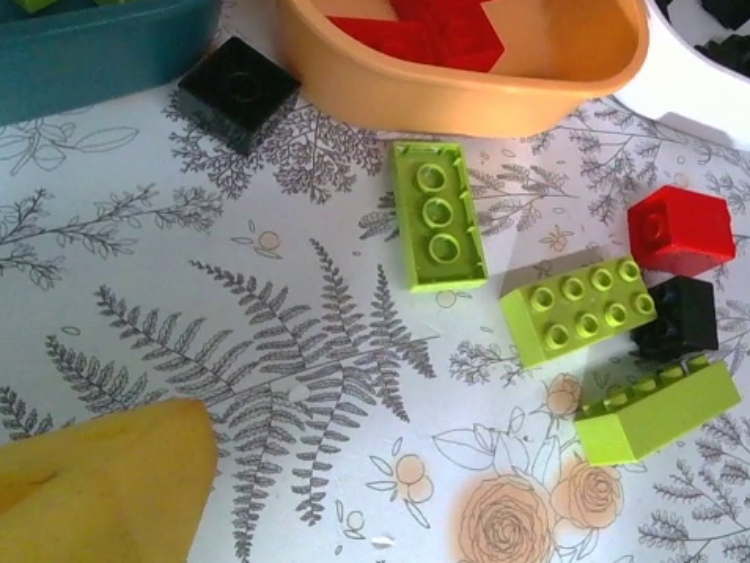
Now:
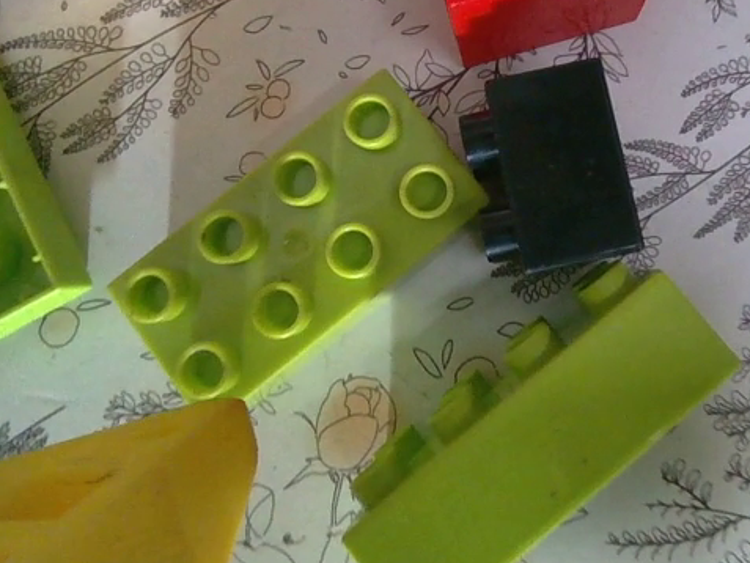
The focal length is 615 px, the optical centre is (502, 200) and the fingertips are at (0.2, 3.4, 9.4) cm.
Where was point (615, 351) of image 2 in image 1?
[706, 381]
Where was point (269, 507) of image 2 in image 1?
[521, 420]
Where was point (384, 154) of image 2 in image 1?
[630, 284]
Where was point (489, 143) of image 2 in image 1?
[665, 296]
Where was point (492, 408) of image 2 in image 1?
[664, 387]
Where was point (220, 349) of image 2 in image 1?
[566, 330]
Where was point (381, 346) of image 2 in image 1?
[581, 366]
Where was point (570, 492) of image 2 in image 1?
[688, 424]
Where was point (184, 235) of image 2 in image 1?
[554, 281]
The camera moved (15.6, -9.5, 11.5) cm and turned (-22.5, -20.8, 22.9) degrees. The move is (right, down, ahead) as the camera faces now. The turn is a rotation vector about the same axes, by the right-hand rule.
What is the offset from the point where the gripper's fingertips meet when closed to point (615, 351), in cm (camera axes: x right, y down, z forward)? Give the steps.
Same point in image 1: (706, 381)
Lens distortion: small
With the camera's turn undone = (706, 381) rotated by (22.5, 20.8, -22.9) degrees = (1014, -15)
Shift in x = 1014 - 615 = 399 px
Pixels from centre = 1014 - 502 = 512 px
Depth = (focal length · move right - pixels from centre · move ahead) / shift = (615 · 15.6 - 512 · 11.5) / 399 = (9594 - 5888) / 399 = 3706 / 399 = 9.3 cm
Right of the camera = (x - centre x) · depth / focal length = (615 - 502) · 9.3 / 615 = 1.7 cm
Down from the camera = (y - centre y) · depth / focal length = (351 - 200) · 9.3 / 615 = 2.3 cm
Offset = (right, down, depth) - fingertips = (1.7, 2.3, 9.3) - (0.2, 3.4, 9.4) = (1.5, -1.1, -0.1) cm
Between the fingers? maybe
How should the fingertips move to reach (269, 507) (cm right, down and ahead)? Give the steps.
Same point in image 1: (521, 420)
Lens distortion: small
With the camera's turn undone = (521, 420) rotated by (22.5, 20.8, -22.9) degrees = (788, 110)
Shift in x = 788 - 269 = 519 px
Pixels from centre = 788 - 502 = 286 px
Depth = (focal length · move right - pixels from centre · move ahead) / shift = (615 · 15.6 - 286 · 11.5) / 519 = (9594 - 3289) / 519 = 6305 / 519 = 12.1 cm
Right of the camera = (x - centre x) · depth / focal length = (269 - 502) · 12.1 / 615 = -4.6 cm
Down from the camera = (y - centre y) · depth / focal length = (507 - 200) · 12.1 / 615 = 6.0 cm
Offset = (right, down, depth) - fingertips = (-4.6, 6.0, 12.1) - (0.2, 3.4, 9.4) = (-4.8, 2.6, 2.7) cm
Between the fingers? no
